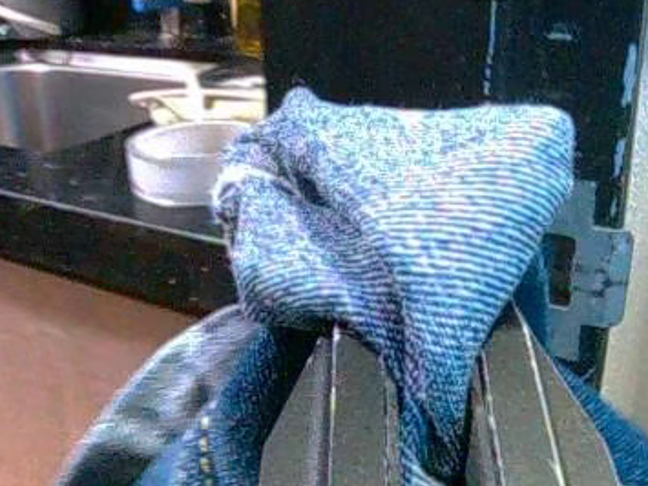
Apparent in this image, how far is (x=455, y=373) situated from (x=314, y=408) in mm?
15

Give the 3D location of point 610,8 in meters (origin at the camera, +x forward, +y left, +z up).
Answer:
(0.192, -0.076, 0.062)

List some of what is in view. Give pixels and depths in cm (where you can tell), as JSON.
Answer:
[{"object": "kitchen sink", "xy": [8, 105]}, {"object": "cloth", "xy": [398, 232], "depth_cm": 8.1}]

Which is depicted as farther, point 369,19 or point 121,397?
point 369,19

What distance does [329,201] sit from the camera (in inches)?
3.65

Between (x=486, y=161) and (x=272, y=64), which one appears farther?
(x=272, y=64)

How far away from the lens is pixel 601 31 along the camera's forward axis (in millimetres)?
196

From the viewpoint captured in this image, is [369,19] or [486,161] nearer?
[486,161]

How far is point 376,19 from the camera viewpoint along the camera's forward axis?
0.723 ft

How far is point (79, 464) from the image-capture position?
0.431 feet

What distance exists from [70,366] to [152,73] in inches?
18.76

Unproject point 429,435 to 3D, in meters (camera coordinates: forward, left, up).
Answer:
(0.078, -0.011, -0.020)

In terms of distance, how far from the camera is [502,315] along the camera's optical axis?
86mm

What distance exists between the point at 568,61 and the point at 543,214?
5.15 inches

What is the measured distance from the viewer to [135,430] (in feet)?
0.417

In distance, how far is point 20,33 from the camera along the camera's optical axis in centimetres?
93.6

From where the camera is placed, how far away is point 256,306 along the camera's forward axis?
94mm
